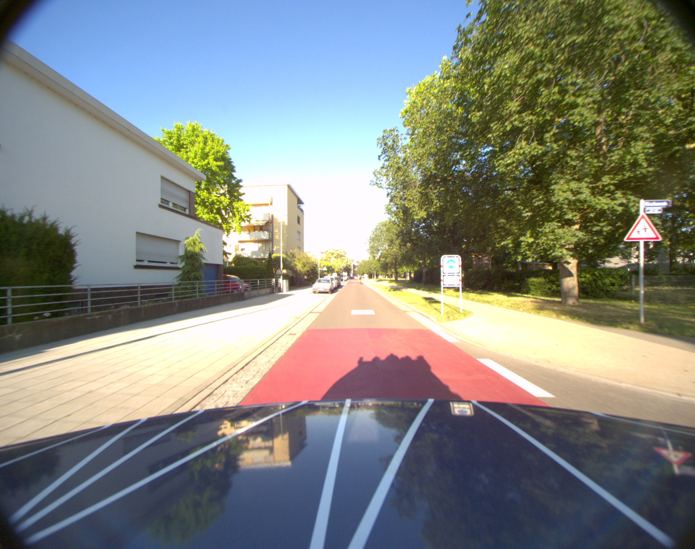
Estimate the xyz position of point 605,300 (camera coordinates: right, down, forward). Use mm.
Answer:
(11702, 1037, 11136)

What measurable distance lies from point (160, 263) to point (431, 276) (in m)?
27.0

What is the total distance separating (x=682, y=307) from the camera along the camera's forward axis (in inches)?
355

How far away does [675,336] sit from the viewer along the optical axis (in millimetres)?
5807

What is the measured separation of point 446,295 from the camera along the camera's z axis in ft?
57.7

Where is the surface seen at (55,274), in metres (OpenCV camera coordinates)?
(-6.93, -0.06, 5.76)

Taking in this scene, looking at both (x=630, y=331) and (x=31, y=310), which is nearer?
(x=31, y=310)

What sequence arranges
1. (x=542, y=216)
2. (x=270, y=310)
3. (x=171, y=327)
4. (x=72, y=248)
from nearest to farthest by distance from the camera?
1. (x=72, y=248)
2. (x=171, y=327)
3. (x=542, y=216)
4. (x=270, y=310)

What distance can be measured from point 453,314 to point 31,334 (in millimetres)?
11587

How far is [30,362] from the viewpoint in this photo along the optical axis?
451 centimetres

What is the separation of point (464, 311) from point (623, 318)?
4.54 meters

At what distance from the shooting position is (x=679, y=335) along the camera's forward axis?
19.1 ft

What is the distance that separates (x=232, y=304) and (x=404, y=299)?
10346 millimetres

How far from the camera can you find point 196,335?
6798 mm

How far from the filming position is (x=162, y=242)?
1241 centimetres

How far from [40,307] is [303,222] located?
139 feet

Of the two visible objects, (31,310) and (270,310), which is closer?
(31,310)

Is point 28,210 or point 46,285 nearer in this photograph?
point 46,285

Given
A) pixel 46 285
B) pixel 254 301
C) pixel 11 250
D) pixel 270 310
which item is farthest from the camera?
pixel 254 301

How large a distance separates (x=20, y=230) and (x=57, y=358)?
10.9ft

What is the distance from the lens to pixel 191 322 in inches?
328

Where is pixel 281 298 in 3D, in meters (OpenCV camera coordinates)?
(-4.74, 1.49, 17.25)

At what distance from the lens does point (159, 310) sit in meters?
8.22
